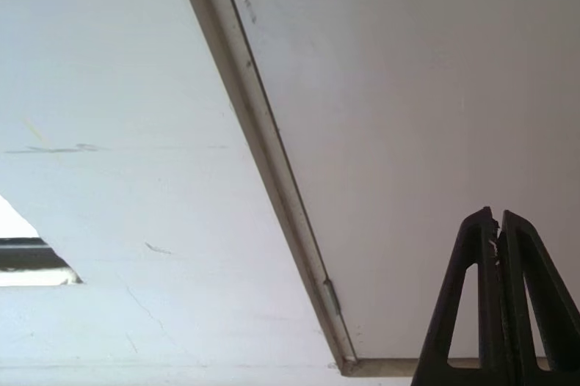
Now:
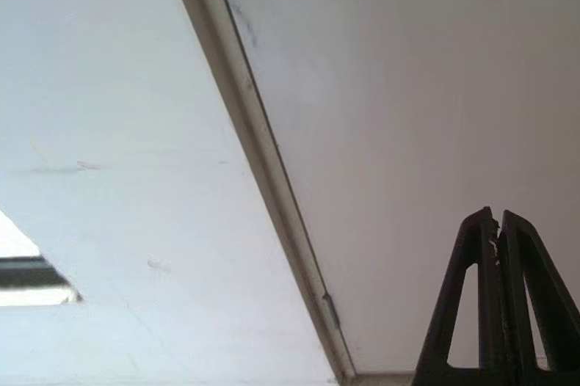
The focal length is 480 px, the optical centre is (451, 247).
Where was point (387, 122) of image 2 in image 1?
[389, 105]
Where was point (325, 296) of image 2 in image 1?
[326, 281]
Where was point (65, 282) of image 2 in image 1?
[64, 265]
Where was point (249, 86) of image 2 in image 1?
[248, 66]
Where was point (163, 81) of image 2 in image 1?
[160, 59]
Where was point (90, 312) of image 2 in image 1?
[90, 294]
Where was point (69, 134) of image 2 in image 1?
[65, 114]
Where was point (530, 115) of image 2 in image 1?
[535, 99]
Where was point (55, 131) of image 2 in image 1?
[51, 111]
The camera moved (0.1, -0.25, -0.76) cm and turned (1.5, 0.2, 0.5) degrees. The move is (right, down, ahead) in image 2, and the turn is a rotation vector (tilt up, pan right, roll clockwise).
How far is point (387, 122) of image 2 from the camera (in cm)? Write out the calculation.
Match in image 1: (389, 105)
Lens distortion: small
Without the rotation = (389, 105) rotated by (-1.5, -0.2, -0.5) degrees = (387, 119)
Shift in y = 119 - 122 = -3 px, too small to triangulate
Depth by eye ≈ 58.7 cm
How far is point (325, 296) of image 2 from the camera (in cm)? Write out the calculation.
Match in image 1: (326, 281)
Lens distortion: small
Without the rotation = (326, 281) rotated by (-1.5, -0.2, -0.5) degrees = (324, 295)
Shift in x = 324 - 325 = -1 px, too small to triangulate
Depth by eye ≈ 81.6 cm
